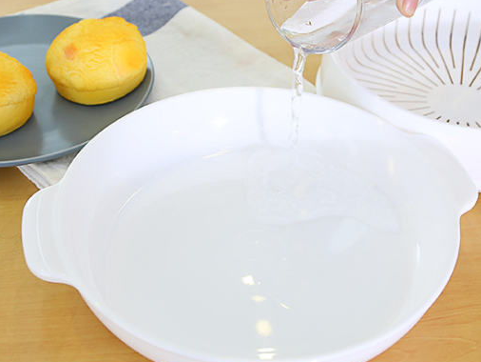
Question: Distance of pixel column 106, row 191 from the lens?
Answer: Around 71 centimetres.

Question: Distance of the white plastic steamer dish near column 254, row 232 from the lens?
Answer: Around 69 centimetres.

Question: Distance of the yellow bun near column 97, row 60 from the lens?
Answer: Around 78 centimetres.

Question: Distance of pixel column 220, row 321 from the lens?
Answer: Around 64 centimetres.

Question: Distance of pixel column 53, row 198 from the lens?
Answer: Around 65 centimetres.

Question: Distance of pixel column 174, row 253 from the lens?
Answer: Around 67 centimetres.

